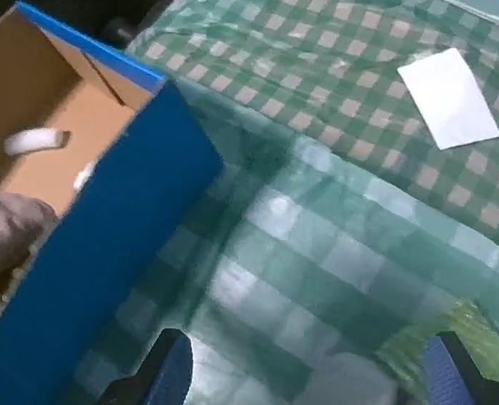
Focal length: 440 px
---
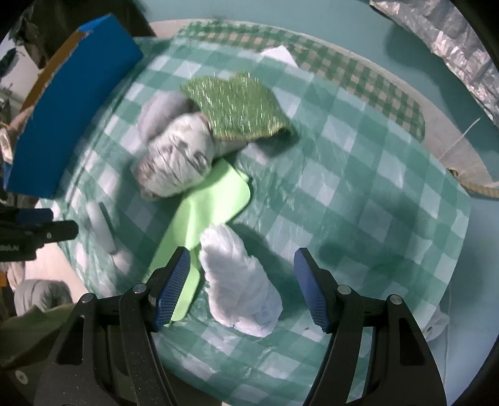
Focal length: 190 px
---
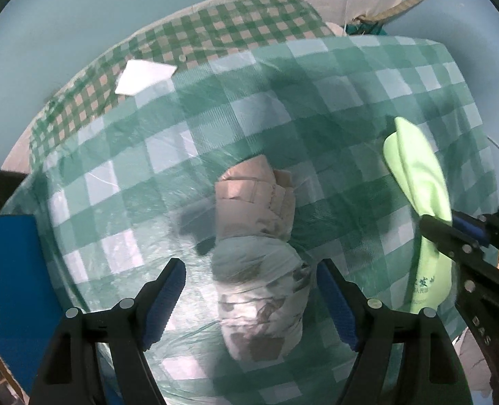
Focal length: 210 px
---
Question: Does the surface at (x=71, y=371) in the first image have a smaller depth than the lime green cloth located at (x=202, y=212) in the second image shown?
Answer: No.

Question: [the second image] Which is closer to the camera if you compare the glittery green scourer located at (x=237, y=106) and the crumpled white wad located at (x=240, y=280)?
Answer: The crumpled white wad.

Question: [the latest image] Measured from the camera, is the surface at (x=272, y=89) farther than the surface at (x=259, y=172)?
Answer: Yes.

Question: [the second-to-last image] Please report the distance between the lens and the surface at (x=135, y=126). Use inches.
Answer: 7.9 inches.

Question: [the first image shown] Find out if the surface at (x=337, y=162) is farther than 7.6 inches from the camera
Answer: Yes.

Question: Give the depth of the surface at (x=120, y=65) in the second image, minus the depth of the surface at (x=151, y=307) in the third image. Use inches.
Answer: 5.3 inches.

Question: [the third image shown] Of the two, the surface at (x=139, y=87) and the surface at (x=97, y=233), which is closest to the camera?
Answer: The surface at (x=97, y=233).

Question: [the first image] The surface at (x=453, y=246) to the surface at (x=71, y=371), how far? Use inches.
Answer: 11.5 inches.

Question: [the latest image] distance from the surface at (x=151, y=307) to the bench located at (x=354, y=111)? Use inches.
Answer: 7.3 inches.

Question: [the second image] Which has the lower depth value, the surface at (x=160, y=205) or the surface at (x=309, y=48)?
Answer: The surface at (x=160, y=205).

